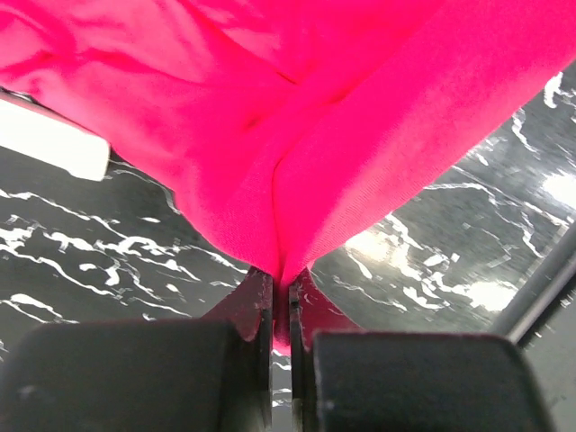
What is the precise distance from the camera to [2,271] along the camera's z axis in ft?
0.912

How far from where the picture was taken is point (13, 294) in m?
0.286

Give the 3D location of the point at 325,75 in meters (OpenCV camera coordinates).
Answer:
(0.021, -0.085, 0.206)

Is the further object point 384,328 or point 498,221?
point 498,221

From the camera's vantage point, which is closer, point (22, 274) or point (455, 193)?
point (455, 193)

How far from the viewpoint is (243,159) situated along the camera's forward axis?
0.660 ft

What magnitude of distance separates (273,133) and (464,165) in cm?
14.3

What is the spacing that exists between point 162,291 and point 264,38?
204mm

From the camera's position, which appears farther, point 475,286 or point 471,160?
point 475,286

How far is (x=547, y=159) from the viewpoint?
0.816 feet

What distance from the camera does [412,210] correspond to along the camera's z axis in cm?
26.2

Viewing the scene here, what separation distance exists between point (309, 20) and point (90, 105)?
5.57 inches

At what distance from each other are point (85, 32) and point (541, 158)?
31.4 centimetres

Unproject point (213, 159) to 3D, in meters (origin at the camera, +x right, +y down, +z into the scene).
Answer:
(-0.044, -0.035, 0.206)

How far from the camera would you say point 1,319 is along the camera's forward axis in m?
0.294

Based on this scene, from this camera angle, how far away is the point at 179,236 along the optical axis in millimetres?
268

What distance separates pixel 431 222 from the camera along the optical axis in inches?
10.44

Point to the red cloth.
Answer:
[297,135]
